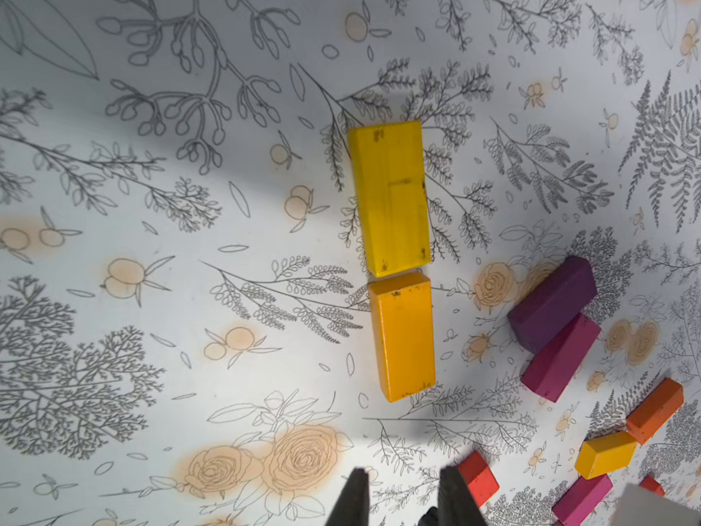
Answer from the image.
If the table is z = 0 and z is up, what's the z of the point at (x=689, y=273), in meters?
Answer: 0.000 m
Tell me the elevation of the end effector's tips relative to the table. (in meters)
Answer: 0.088 m
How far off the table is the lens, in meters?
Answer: 0.152 m
